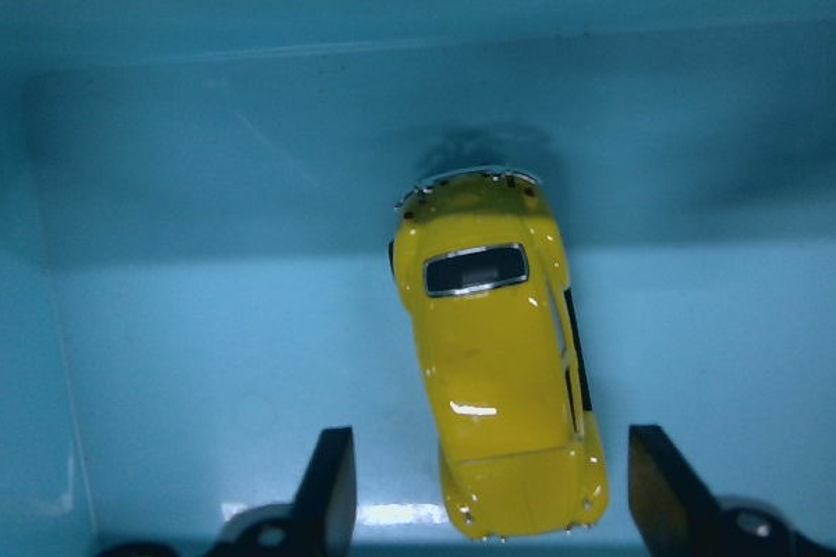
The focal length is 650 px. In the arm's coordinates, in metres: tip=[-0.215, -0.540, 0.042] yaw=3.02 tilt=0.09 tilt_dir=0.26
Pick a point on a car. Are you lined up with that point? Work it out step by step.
Car: pixel (498, 376)
Going straight down, the gripper lands at: (489, 446)
Offset right in the picture ≈ 0.003 m
Offset up in the picture ≈ 0.019 m
Picture right, in the arm's axes = (cos(yaw), sin(yaw)) = (cos(3.02), sin(3.02)) = (-0.993, 0.121)
Picture up, in the arm's axes = (-sin(yaw), cos(yaw)) = (-0.121, -0.993)
Move = offset right × picture right + offset up × picture up = 0.003 × (-0.993, 0.121) + 0.019 × (-0.121, -0.993) = (-0.005, -0.019) m
Goal = tip + move = (-0.215, -0.540) + (-0.005, -0.019) = (-0.220, -0.559) m
Length of the move = √((-0.005)² + (-0.019)²) = 0.01965 m
Lined up (within 0.02 m)? 0.01965 < 0.02, so yes
